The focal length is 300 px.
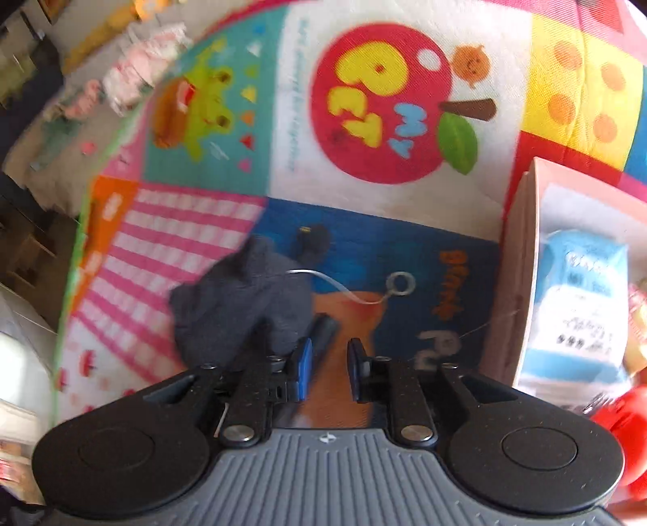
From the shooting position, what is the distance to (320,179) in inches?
10.04

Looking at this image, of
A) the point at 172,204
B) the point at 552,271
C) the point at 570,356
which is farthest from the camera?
the point at 172,204

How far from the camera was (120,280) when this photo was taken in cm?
27.5

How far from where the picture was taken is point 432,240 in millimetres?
218

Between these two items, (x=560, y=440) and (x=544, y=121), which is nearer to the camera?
(x=560, y=440)

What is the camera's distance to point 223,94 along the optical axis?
250 mm

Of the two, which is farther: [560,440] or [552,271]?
[552,271]

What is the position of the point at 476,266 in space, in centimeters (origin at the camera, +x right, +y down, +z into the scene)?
(10.9, -0.4, 20.1)

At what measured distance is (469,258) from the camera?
204 millimetres

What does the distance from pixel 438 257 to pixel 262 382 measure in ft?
0.56

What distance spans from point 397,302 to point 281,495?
0.17 meters

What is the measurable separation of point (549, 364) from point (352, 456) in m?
0.14

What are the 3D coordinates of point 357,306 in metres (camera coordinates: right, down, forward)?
(0.021, 0.024, 0.207)

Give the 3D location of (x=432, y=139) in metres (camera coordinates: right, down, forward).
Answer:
(0.081, -0.102, 0.206)

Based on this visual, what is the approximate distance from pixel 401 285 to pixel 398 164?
97 mm

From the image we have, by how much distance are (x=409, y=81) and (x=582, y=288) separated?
185mm

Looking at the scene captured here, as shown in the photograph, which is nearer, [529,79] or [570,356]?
[570,356]

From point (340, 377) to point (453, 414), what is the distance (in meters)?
0.13

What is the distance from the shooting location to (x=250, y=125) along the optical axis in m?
0.25

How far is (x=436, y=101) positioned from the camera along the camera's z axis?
18.8 cm

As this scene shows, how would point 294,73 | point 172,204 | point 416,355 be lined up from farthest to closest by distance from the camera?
point 172,204, point 294,73, point 416,355

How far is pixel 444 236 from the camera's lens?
21.8cm

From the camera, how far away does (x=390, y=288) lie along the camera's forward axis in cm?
20.8
